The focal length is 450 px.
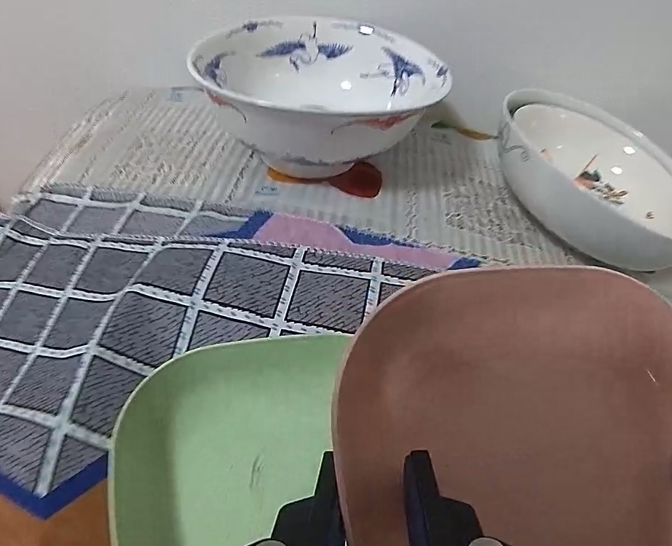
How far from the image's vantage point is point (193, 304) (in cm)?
21.4

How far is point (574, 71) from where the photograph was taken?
35.3 centimetres

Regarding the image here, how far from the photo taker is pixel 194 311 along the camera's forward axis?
21.2 cm

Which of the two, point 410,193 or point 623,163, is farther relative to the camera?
point 623,163

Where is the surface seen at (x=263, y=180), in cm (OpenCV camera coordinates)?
(-5.2, -6.7, 31.4)

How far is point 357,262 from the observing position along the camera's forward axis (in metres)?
0.24

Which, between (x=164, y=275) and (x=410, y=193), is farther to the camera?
(x=410, y=193)

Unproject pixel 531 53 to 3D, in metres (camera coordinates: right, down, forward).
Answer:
(0.170, -0.211, 0.351)

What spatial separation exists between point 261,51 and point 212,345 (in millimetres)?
262

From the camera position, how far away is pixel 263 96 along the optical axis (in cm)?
34.9

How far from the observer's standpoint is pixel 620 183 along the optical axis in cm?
35.8

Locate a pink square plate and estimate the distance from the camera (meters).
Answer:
(528, 414), 0.136 meters

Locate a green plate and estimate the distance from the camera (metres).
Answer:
(222, 465), 0.176 metres

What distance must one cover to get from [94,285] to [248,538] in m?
0.16

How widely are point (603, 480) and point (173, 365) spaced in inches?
6.91

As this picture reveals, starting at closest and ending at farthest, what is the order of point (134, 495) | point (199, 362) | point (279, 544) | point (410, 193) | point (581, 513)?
point (279, 544), point (581, 513), point (134, 495), point (199, 362), point (410, 193)

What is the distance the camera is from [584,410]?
136mm

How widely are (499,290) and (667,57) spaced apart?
384 mm

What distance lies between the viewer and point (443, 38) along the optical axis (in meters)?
0.36
